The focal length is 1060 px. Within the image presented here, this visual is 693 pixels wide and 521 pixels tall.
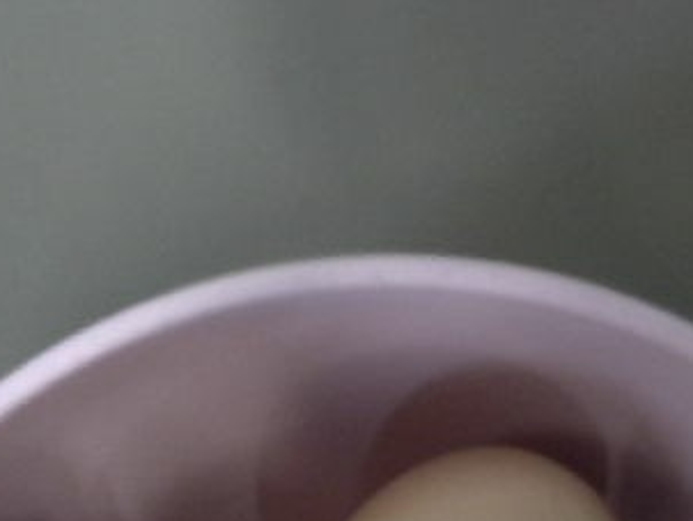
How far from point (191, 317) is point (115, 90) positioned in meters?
0.04

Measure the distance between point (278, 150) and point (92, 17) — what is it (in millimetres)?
38

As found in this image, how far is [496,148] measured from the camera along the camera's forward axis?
0.17 meters

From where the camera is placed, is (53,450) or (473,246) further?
(473,246)

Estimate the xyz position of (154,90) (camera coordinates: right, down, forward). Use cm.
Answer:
(-3.1, -2.8, 17.1)

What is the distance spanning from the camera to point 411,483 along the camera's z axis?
0.487 ft

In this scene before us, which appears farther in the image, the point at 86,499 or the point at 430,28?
the point at 430,28

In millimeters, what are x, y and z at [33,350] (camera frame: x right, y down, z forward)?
(-49, 14, 166)

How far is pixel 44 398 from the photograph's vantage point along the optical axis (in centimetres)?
14.7

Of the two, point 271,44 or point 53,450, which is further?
point 271,44

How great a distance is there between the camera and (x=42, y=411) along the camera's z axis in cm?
14.8

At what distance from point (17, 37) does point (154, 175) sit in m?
0.03

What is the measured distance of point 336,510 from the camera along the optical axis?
0.549ft

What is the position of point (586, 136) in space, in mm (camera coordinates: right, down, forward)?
(39, -21, 177)

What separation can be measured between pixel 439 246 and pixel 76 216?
0.06m

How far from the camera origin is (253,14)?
173 mm

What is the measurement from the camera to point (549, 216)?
175mm

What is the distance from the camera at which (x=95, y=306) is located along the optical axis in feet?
0.55

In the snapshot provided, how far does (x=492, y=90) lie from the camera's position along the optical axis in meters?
0.18

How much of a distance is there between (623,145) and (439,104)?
31mm
